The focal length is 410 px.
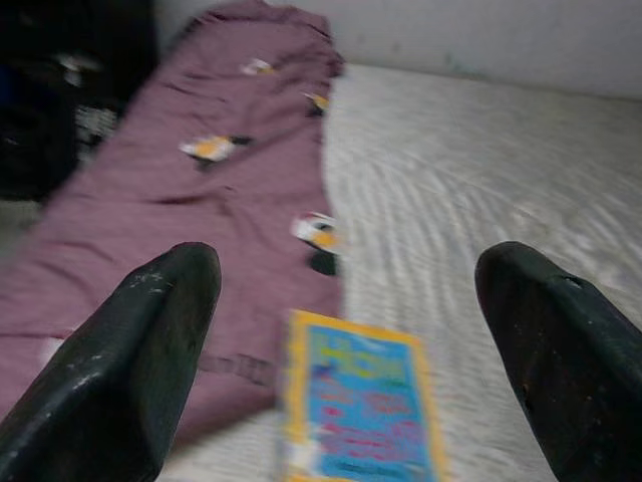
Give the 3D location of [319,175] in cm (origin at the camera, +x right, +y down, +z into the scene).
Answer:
(-0.6, -12.0, 74.1)

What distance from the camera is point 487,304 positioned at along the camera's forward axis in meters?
0.10

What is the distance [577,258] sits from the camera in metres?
0.67

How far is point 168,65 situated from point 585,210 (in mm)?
1003

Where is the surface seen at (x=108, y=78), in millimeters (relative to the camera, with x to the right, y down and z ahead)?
(-550, -419, 1050)

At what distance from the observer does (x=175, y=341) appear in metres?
0.07

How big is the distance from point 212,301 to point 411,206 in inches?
26.21

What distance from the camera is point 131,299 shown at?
69 millimetres

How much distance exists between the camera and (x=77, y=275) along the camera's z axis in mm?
499

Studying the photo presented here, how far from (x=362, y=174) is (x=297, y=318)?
0.41 metres

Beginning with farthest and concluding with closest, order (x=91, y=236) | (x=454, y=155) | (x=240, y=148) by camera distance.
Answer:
(x=454, y=155) → (x=240, y=148) → (x=91, y=236)

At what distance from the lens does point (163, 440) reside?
72 mm

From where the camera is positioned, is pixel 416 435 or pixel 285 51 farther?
pixel 285 51

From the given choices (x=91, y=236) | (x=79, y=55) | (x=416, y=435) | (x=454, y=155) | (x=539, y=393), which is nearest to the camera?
(x=539, y=393)

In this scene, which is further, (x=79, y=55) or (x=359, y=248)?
(x=79, y=55)

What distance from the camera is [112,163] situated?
0.72 m

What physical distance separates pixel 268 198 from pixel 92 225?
0.836ft

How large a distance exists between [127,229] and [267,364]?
307mm

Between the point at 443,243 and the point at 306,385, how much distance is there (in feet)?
1.18

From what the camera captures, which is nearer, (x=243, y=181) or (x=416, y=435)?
(x=416, y=435)

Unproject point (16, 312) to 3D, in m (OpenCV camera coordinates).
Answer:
(-0.342, 0.079, 0.457)

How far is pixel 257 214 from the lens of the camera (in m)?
0.63

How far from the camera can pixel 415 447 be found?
40.1cm
